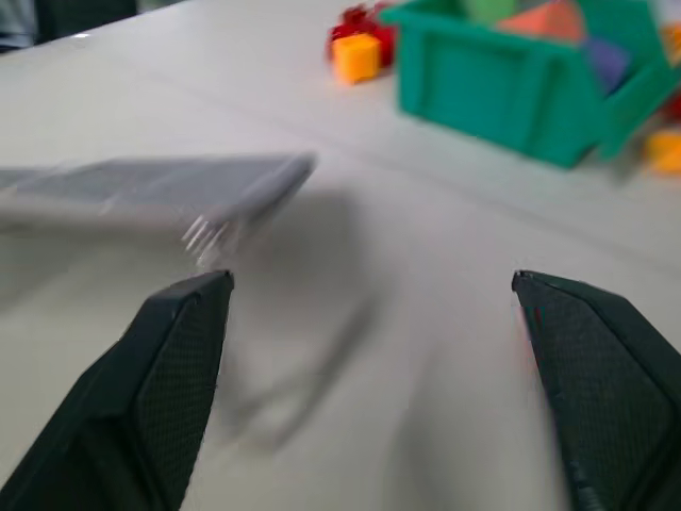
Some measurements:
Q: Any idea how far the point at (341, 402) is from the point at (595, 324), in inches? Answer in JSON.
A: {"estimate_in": 4.5}
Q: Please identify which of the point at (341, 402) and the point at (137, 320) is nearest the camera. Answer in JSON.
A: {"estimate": "point at (137, 320)"}
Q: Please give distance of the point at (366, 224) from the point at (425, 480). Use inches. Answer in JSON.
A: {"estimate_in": 5.7}
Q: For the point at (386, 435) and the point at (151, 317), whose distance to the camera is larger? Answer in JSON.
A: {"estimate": "point at (386, 435)"}
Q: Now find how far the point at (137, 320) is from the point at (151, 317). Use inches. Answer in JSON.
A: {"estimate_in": 0.1}
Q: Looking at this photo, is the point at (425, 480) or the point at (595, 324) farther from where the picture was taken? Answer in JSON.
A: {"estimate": "point at (425, 480)"}
